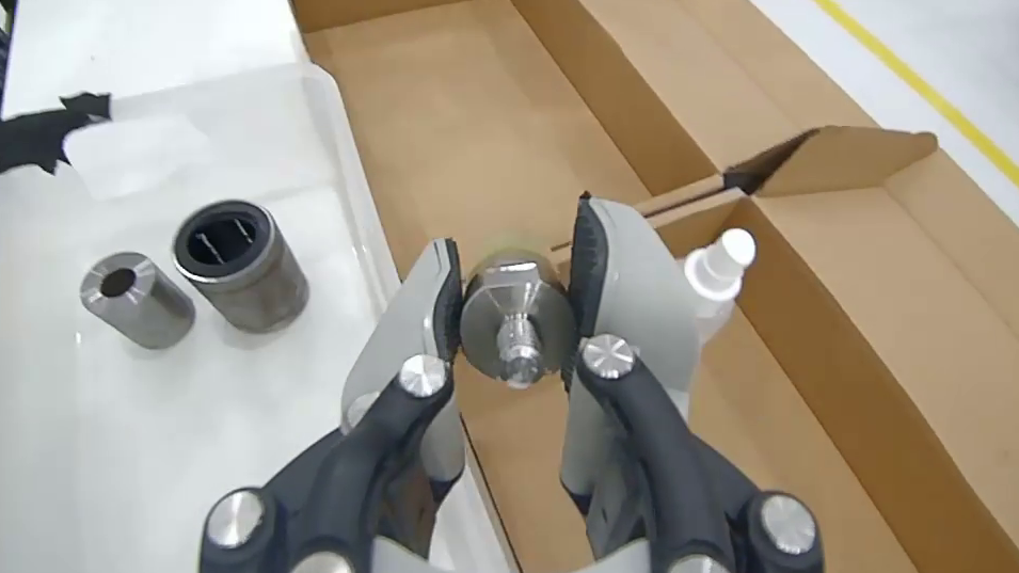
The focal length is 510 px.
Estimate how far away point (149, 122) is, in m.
0.278
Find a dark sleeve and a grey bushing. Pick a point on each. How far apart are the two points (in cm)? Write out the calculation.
Dark sleeve: pixel (239, 270), depth ≈ 25.5 cm
Grey bushing: pixel (136, 298), depth ≈ 26.2 cm
Offset in the image plane ≈ 6.3 cm
Depth offset = 26.2 − 25.5 = 0.7 cm
Distance = √(offset in the image plane² + depth offset²) = √(6.3² + 0.7²) = 6.3 cm
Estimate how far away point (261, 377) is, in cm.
29.7
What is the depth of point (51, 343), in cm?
28.8
